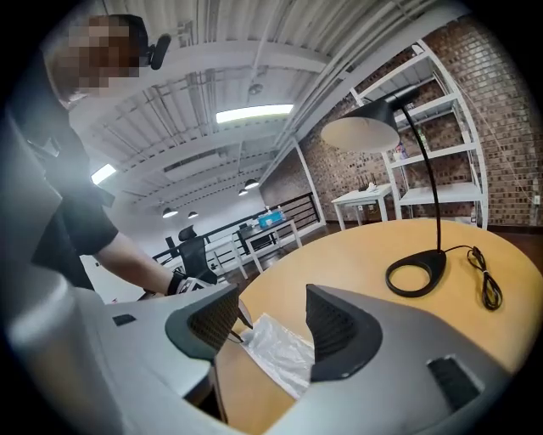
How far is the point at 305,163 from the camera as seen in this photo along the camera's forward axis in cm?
307.9

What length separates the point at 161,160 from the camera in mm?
2004

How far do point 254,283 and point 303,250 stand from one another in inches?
12.23

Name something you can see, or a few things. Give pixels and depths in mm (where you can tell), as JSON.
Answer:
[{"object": "garbage bag", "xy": [277, 353]}, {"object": "table", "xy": [366, 255], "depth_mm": 403}]

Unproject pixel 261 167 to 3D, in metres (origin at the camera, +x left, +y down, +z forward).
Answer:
(0.427, -1.962, 4.663)

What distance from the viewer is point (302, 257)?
608 mm

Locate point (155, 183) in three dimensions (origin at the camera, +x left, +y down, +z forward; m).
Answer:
(3.345, -1.034, 2.821)

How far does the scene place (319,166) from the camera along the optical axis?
2760 millimetres

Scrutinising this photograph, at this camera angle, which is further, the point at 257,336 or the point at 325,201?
the point at 325,201

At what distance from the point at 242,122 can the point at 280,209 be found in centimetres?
203.5

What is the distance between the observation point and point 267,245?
9.813 ft

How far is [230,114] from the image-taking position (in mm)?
1352

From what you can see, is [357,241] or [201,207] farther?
[201,207]

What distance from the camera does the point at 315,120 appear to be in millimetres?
2197

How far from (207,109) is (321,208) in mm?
3224

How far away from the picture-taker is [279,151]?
3731 millimetres

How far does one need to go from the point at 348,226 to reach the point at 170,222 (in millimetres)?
5398

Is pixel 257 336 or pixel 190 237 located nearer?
pixel 257 336
